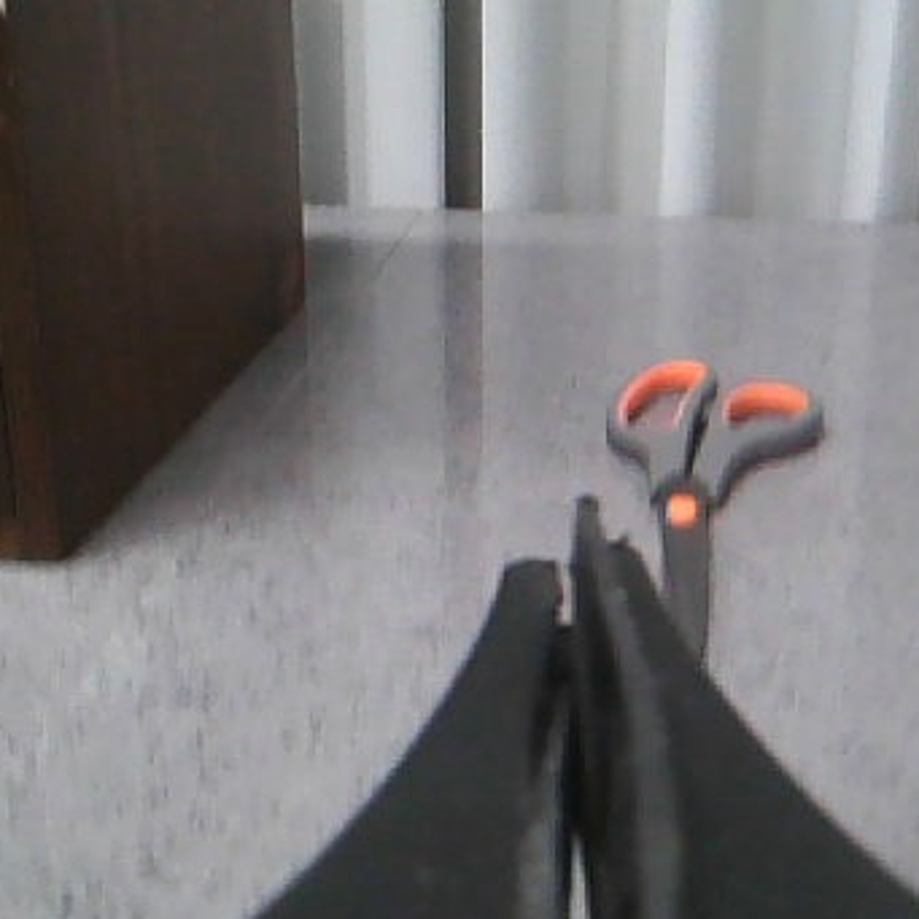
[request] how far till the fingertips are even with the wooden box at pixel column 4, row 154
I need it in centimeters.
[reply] About 24.3 cm.
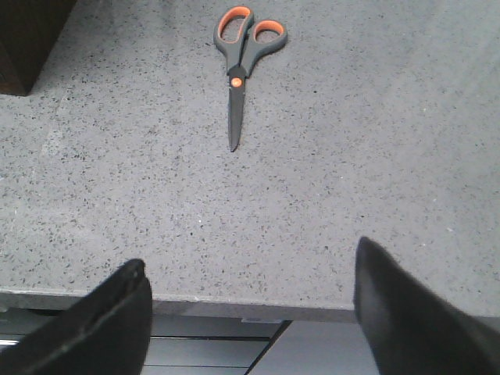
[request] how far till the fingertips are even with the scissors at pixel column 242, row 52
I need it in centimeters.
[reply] About 32.6 cm.
